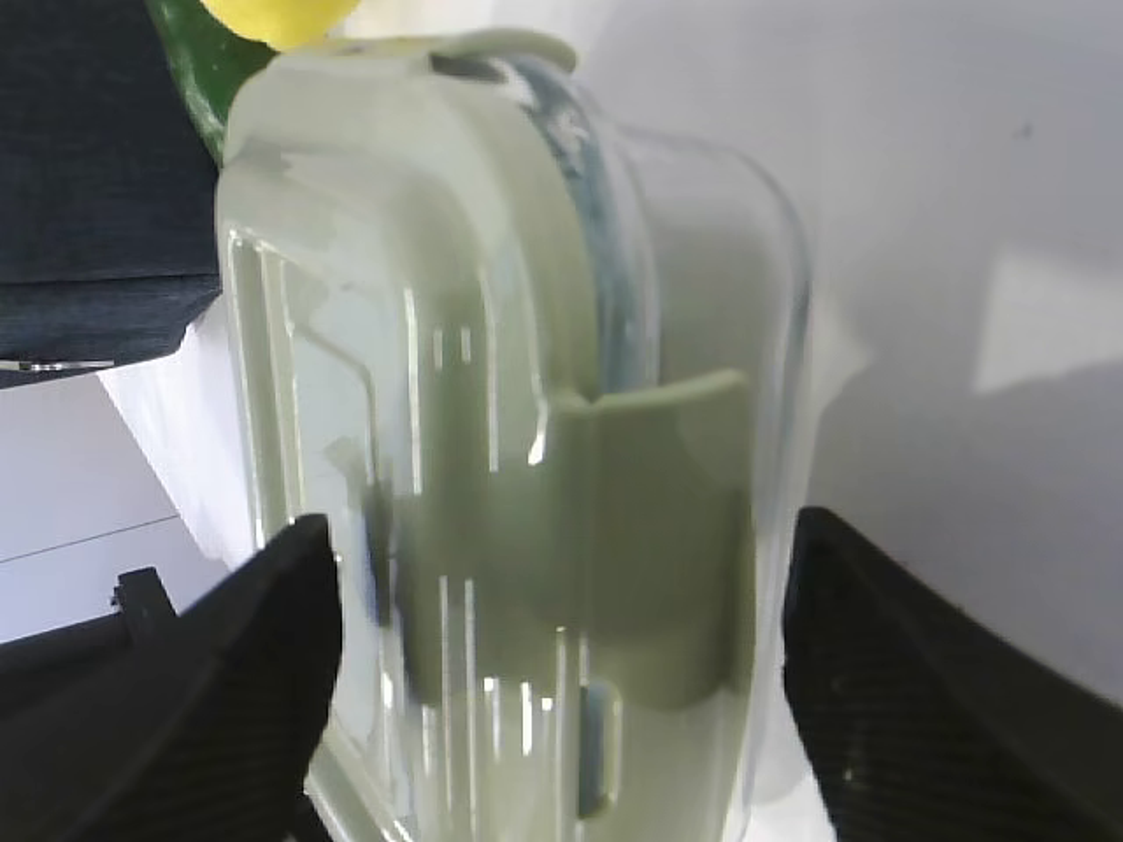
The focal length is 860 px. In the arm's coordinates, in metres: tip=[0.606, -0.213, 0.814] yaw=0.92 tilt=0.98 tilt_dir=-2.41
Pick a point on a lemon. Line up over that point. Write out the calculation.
Lemon: at (306, 27)
Going straight down, the gripper lands at: (557, 570)
Gap right in the picture ≈ -0.121 m
Gap up in the picture ≈ 0.084 m
Picture right, in the arm's axes = (cos(yaw), sin(yaw)) = (cos(0.92), sin(0.92)) = (0.606, 0.796)
Picture up, in the arm's axes = (-sin(yaw), cos(yaw)) = (-0.796, 0.606)
Move = gap right * picture right + gap up * picture up = -0.121 * (0.606, 0.796) + 0.084 * (-0.796, 0.606) = (-0.140, -0.045) m
New position = tip + move = (0.606, -0.213) + (-0.140, -0.045) = (0.466, -0.258) m
Distance to move = sqrt((-0.140)^2 + (-0.045)^2) = 0.147 m
Lined up before the move (within 0.02 m)? 0.147 >= 0.02, so no
